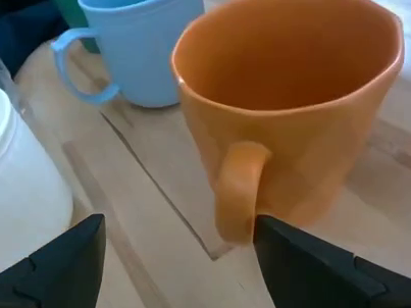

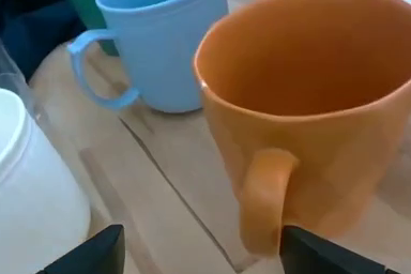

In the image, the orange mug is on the right.
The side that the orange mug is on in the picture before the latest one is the right.
